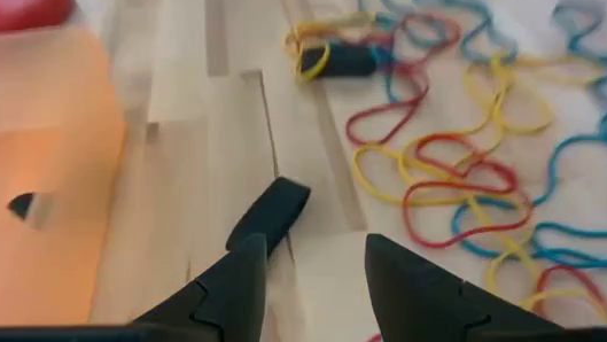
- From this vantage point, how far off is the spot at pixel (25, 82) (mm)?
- 240 millimetres
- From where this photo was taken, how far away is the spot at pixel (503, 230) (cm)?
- 20.5 centimetres
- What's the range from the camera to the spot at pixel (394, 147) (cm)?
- 24.3 centimetres
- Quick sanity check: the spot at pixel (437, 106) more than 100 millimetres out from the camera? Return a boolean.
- True
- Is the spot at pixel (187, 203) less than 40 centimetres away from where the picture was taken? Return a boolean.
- True
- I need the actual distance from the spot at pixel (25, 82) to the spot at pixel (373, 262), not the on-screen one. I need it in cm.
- 26.3 centimetres
